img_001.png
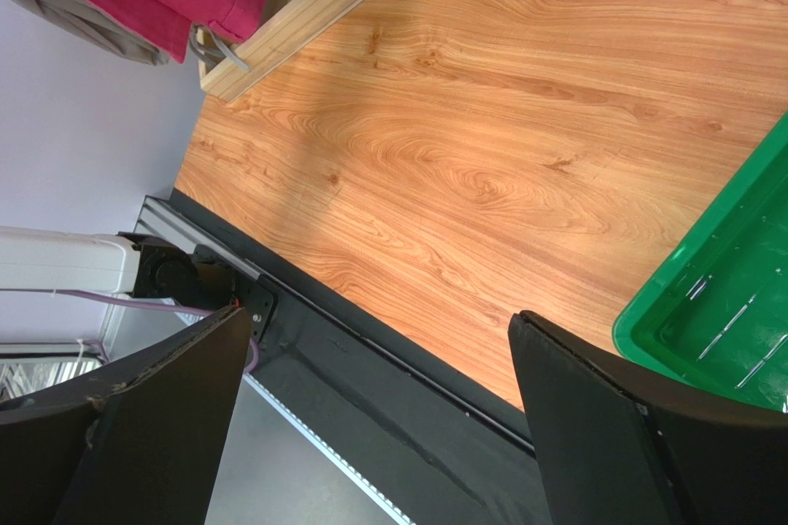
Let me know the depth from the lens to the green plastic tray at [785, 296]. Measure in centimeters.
30.4 cm
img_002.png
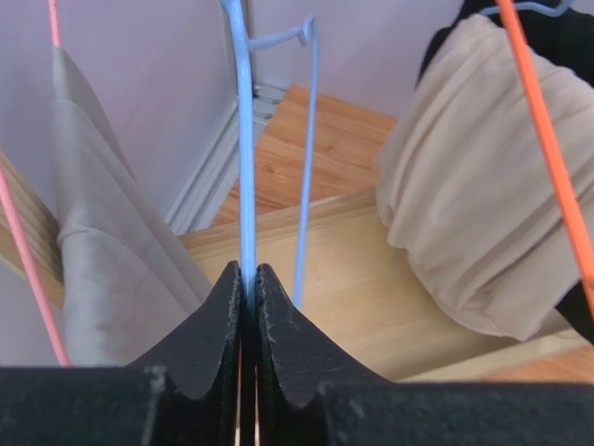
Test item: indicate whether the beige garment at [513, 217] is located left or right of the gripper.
right
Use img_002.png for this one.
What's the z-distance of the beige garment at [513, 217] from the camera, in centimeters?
36.1 cm
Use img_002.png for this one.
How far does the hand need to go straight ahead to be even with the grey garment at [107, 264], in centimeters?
7.9 cm
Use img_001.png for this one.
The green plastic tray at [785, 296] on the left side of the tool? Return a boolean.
false
